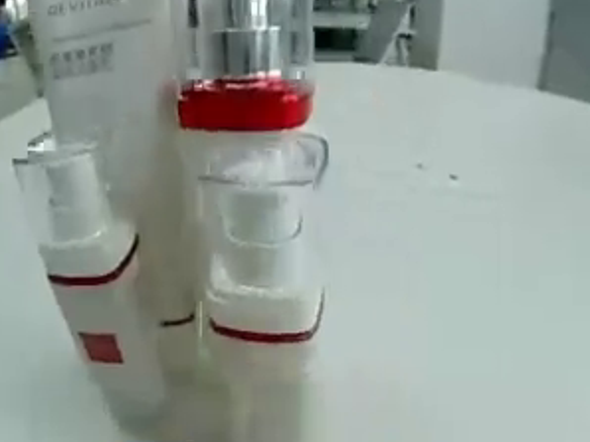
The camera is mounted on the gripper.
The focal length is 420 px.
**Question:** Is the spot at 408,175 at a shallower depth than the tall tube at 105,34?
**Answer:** No

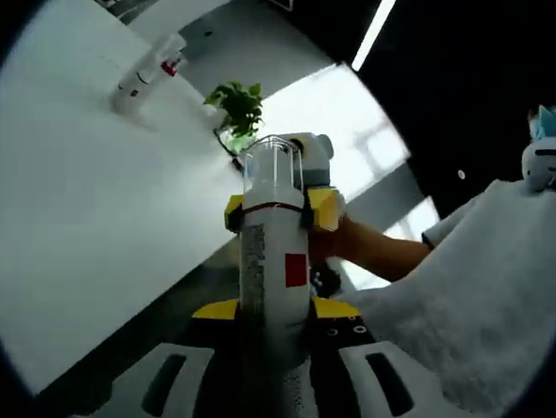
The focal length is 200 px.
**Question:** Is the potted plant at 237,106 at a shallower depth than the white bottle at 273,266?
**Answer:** No

